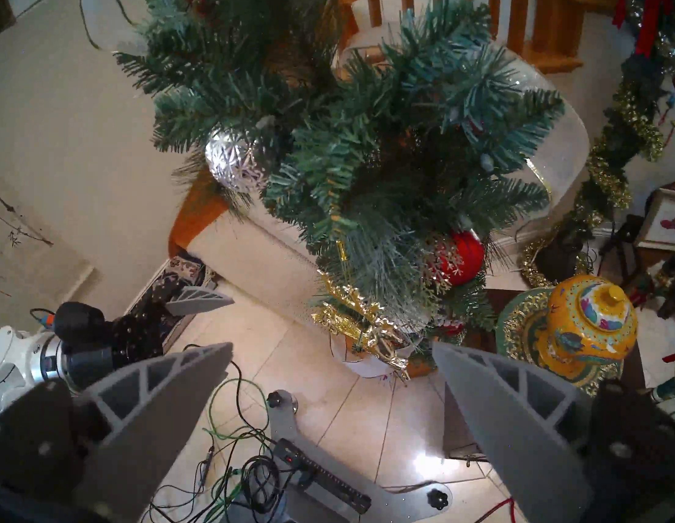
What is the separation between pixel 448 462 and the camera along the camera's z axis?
986mm

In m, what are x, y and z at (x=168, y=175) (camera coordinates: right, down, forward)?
(-0.876, -0.447, 1.463)

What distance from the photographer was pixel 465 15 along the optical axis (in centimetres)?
14.5

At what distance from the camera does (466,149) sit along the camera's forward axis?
0.24m

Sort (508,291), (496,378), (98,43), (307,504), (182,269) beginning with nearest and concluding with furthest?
(496,378)
(98,43)
(508,291)
(307,504)
(182,269)

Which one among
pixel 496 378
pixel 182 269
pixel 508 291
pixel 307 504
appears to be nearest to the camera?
pixel 496 378

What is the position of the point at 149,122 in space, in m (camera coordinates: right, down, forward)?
(-0.864, -0.644, 1.255)

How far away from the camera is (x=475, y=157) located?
24.0cm

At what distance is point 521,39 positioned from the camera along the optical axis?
68.8 centimetres

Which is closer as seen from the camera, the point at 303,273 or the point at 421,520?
the point at 421,520

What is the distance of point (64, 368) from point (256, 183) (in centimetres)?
26.4

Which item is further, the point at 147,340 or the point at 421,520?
the point at 421,520

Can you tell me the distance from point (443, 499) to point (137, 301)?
1.68 m

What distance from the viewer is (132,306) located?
1.53m

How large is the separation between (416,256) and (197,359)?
22.9 centimetres

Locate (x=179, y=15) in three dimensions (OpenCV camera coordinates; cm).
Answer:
(-11.4, -18.0, 18.2)

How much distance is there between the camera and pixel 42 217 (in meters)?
1.00

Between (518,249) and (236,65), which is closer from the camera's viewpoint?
(236,65)

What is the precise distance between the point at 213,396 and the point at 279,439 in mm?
438

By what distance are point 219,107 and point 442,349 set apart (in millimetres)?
224

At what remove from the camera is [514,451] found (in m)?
0.06

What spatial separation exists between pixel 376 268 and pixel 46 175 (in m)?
1.43

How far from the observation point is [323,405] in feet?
3.90
